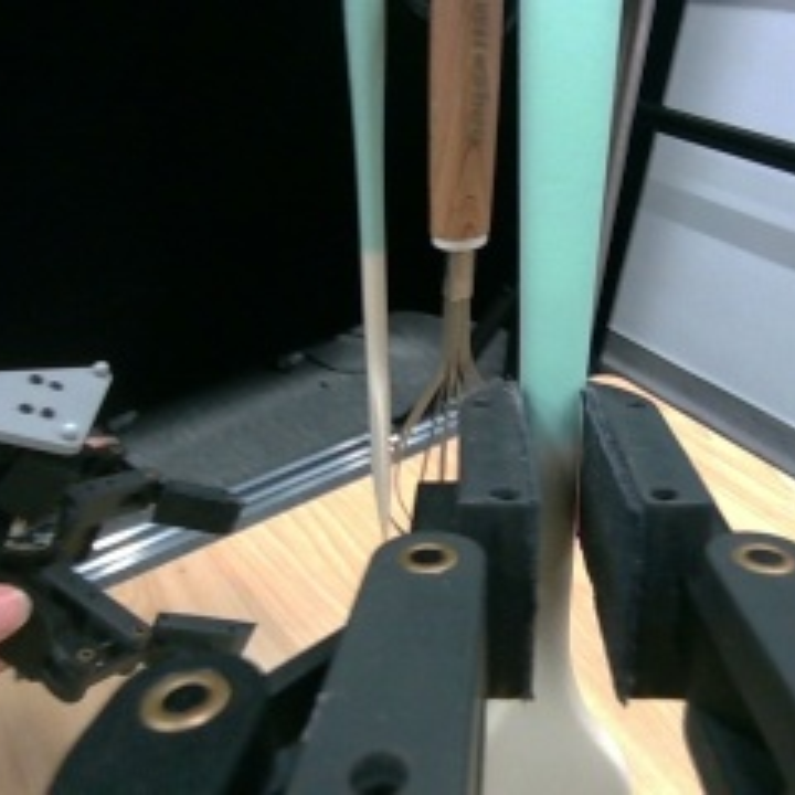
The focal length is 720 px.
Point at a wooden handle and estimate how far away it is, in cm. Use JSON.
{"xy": [462, 167], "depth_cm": 19.1}
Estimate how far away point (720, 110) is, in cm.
148.6
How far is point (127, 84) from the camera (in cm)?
111.2
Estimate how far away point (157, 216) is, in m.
1.250
